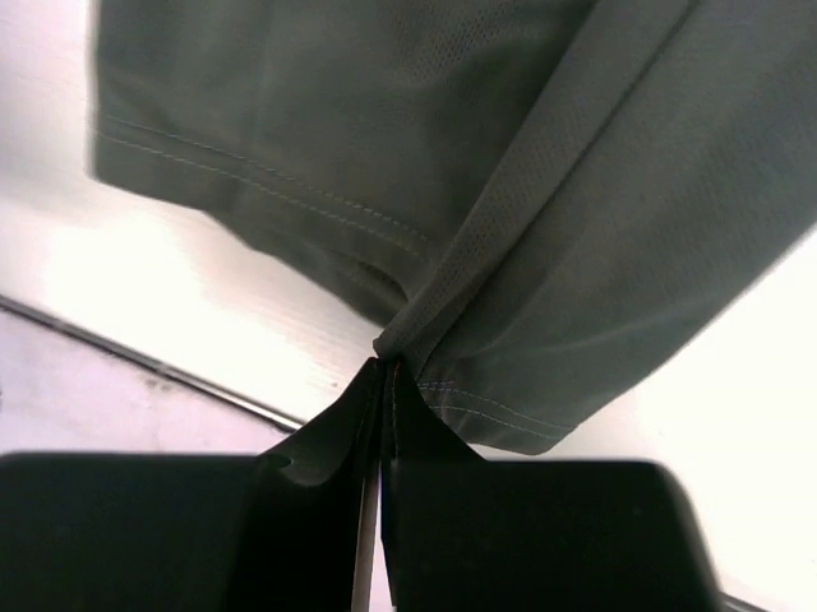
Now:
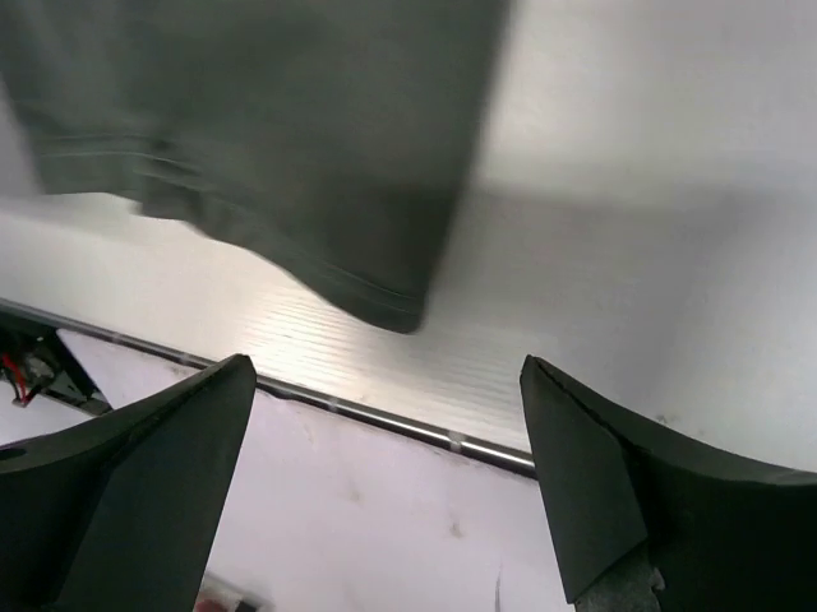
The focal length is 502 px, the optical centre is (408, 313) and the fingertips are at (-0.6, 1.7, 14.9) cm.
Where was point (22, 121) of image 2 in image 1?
[103, 88]
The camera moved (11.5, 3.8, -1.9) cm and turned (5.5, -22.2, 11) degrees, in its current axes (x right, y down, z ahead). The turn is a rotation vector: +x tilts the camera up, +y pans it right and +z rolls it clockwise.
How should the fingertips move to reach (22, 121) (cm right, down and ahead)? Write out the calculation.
Match in image 1: (103, 88)
Lens distortion: small
With the camera's turn undone = (103, 88) rotated by (-5.5, 22.2, -11) degrees = (307, 205)
Shift in x = 307 - 22 = 285 px
Pixels from centre = 307 - 408 = -101 px
Depth = (focal length * move right - pixels from centre * move ahead) / shift = (502 * 11.5 - (-101) * (-1.9)) / 285 = (5773 - 191.9) / 285 = 5581.1 / 285 = 19.6 cm
Right of the camera ~ -15.3 cm
Down from the camera ~ -7.6 cm
From the fingertips = (right, down, depth) - fingertips = (-15.3, -7.6, 19.6) - (-0.6, 1.7, 14.9) = (-14.7, -9.3, 4.7) cm
Would closing now pinch that exact spot? no
